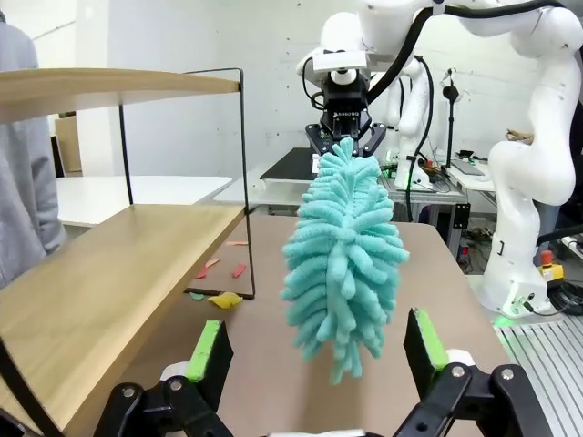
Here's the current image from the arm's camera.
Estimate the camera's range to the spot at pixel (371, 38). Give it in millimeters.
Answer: 487 millimeters from the camera.
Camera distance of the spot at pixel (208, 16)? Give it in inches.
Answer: The depth is 105.1 inches.
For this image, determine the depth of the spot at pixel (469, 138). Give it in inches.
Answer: Estimated at 120.5 inches.
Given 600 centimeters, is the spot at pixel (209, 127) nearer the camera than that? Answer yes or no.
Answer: Yes
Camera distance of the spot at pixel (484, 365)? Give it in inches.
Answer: It's roughly 14.4 inches from the lens.
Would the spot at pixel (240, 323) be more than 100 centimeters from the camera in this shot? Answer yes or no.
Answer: No
